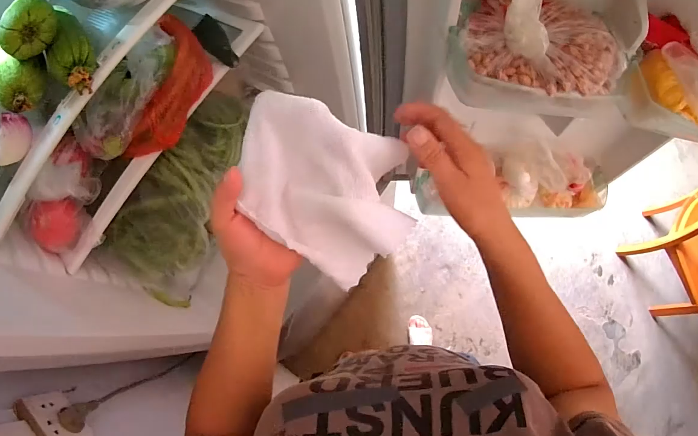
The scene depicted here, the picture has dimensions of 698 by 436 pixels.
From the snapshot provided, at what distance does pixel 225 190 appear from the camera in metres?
0.278

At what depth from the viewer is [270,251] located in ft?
1.056

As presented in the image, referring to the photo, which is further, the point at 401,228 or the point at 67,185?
the point at 67,185

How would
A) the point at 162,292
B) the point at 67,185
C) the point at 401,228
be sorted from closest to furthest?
the point at 401,228 → the point at 67,185 → the point at 162,292

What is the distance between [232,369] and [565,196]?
67.2 centimetres

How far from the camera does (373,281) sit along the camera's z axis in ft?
4.821

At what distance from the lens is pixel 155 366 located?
0.541 m

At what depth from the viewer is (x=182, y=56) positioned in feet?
1.265

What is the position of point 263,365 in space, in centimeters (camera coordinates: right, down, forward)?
(-8.3, 14.6, 34.2)

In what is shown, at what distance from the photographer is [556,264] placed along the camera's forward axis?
1.465 metres

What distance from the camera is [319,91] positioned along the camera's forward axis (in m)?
0.574

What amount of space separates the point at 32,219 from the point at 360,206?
401mm

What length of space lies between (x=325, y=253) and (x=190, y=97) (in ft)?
0.849

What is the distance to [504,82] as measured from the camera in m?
0.309

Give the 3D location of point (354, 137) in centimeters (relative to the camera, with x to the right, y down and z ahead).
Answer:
(0.5, -6.2, 28.0)

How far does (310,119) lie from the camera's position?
10.97 inches

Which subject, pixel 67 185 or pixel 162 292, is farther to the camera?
pixel 162 292

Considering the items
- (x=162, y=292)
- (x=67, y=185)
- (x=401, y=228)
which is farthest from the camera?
(x=162, y=292)

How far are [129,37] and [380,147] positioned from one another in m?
0.273

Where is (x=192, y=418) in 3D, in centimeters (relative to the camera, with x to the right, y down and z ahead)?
(-16.7, 21.5, 33.6)

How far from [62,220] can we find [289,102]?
31.0 centimetres

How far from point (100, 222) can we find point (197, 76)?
21.9 cm
